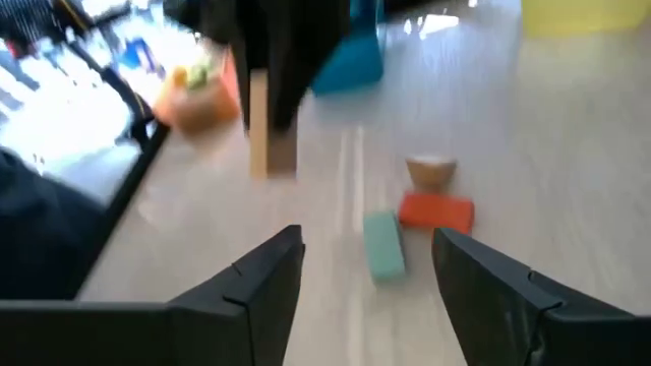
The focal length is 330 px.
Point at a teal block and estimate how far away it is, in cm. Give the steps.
Location: (385, 258)
Endpoints: (365, 248), (399, 242)
Apparent size = √((399 − 365)² + (248 − 242)²) = 35 px
Physical size ≈ 3.0 cm
Distance from the camera = focal length × physical size / apparent size = 330 × 3.0 / 35 = 28.3 cm
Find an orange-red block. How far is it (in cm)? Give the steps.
Location: (430, 211)
Endpoints: (399, 207), (473, 216)
Apparent size = √((473 − 399)² + (216 − 207)²) = 75 px
Physical size ≈ 6.2 cm
Distance from the camera = focal length × physical size / apparent size = 330 × 6.2 / 75 = 27.3 cm
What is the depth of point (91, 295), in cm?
39.7
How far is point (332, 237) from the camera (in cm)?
32.3
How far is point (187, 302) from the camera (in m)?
0.062
